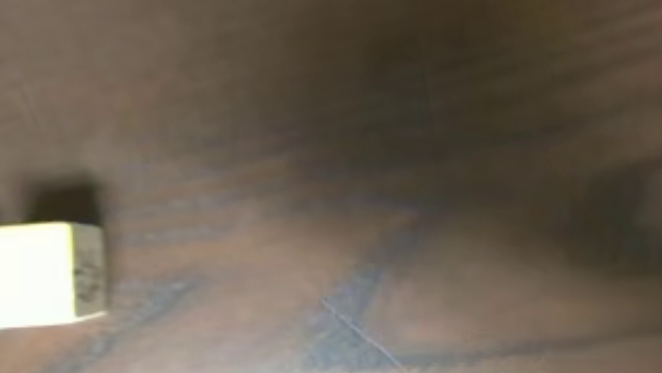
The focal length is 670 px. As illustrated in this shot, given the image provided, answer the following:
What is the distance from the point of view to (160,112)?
0.23 metres

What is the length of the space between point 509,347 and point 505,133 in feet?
0.23

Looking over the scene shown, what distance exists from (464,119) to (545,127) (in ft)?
0.09

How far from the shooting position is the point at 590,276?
0.22 metres

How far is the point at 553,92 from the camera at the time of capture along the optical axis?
9.04 inches

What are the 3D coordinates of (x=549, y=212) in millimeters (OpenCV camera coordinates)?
(71, 9, 225)

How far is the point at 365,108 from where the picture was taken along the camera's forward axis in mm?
229

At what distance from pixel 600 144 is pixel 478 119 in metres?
0.04

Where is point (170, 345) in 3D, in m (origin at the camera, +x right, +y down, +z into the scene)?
(-0.054, 0.053, 0.219)

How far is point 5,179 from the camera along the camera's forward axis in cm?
22.5

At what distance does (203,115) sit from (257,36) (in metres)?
0.03

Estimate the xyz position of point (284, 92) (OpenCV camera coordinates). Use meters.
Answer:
(-0.016, -0.031, 0.229)

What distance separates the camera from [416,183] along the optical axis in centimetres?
22.6

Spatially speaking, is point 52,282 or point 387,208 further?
point 387,208

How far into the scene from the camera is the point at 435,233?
0.22 m

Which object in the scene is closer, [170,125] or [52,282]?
[52,282]

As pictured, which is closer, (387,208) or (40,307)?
(40,307)

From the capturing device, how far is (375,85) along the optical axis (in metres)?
0.23

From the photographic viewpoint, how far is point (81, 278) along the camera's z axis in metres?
0.20

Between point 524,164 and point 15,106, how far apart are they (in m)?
0.17

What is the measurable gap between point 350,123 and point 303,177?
0.079 feet
